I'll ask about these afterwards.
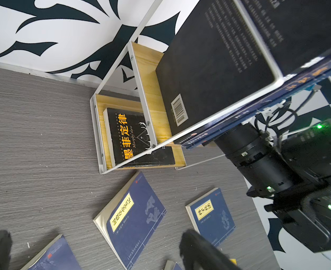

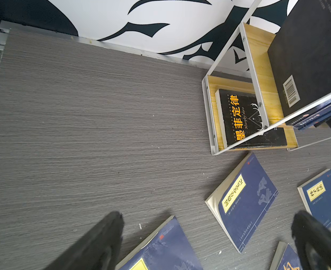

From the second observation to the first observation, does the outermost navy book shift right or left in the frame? left
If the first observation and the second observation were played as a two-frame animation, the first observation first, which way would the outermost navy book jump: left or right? right
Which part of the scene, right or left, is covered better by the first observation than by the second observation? right
